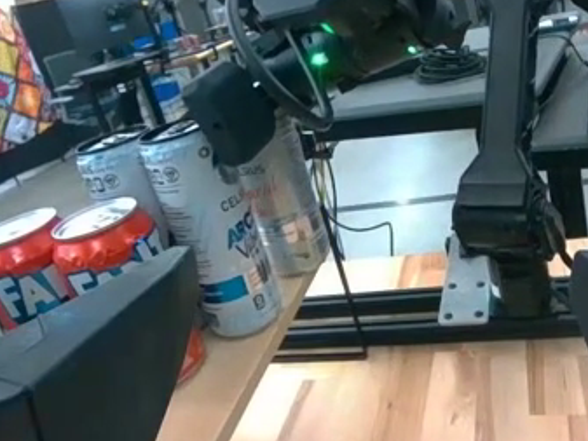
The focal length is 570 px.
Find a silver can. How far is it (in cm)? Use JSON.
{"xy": [110, 168], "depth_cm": 38.2}
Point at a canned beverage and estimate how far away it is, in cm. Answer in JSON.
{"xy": [208, 211], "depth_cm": 37.5}
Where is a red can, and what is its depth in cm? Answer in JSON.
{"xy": [107, 237], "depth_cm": 34.0}
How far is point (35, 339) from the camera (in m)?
0.068
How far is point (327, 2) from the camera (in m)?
0.288
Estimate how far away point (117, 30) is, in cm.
388.3
